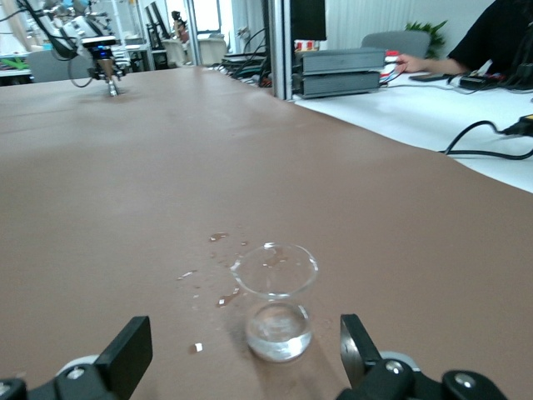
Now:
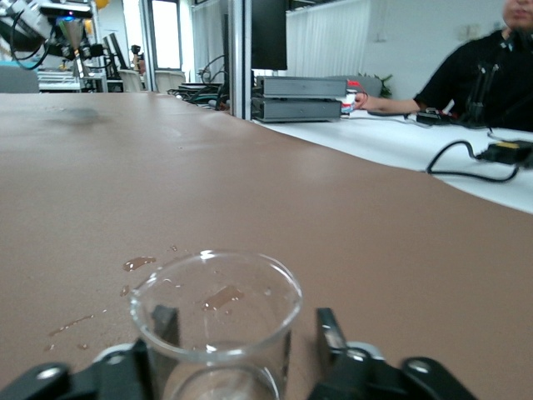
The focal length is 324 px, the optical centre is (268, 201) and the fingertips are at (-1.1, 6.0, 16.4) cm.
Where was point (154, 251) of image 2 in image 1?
[226, 228]
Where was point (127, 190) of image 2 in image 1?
[197, 178]
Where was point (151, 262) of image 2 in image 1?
[225, 236]
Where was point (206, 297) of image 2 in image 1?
[265, 260]
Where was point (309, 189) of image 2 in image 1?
[340, 173]
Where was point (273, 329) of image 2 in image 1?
[302, 284]
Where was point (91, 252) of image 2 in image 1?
[184, 229]
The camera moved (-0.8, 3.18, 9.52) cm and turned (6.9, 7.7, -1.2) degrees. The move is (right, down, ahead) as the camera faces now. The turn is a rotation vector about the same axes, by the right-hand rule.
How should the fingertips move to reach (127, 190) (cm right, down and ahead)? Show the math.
Match in image 1: (197, 178)
Lens distortion: small
Corrected for the turn = (197, 178) rotated by (-6.9, -7.7, 1.2) degrees = (150, 215)
Parallax in y = 215 - 190 = 25 px
Pixels from centre = 215 - 201 = 14 px
Depth = (focal length * move down - pixels from centre * move ahead) / parallax = (324 * 3.18 - 14 * 9.52) / 25 = (1030.32 - 133.28) / 25 = 897.04 / 25 = 35.9 cm
Right of the camera = (x - centre x) * depth / focal length = (127 - 268) * 35.9 / 324 = -15.6 cm
Down from the camera = (y - centre y) * depth / focal length = (190 - 201) * 35.9 / 324 = -1.2 cm
From the fingertips = (right, down, depth) - fingertips = (-15.6, -1.2, 35.9) - (-1.1, 6.0, 16.4) = (-14.5, -7.2, 19.5) cm
Between the fingers? no
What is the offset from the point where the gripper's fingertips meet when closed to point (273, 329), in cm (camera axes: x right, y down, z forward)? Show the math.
Match in image 1: (302, 284)
Lens distortion: small, but there's too little parallax to triangulate reliably
Depth by eye ≈ 16.6 cm
Right of the camera = (x - centre x) * depth / focal length = (273 - 268) * 16.6 / 324 = 0.3 cm
Down from the camera = (y - centre y) * depth / focal length = (329 - 201) * 16.6 / 324 = 6.6 cm
From the fingertips = (right, down, depth) - fingertips = (0.3, 6.6, 16.6) - (-1.1, 6.0, 16.4) = (1.4, 0.6, 0.2) cm
Between the fingers? yes
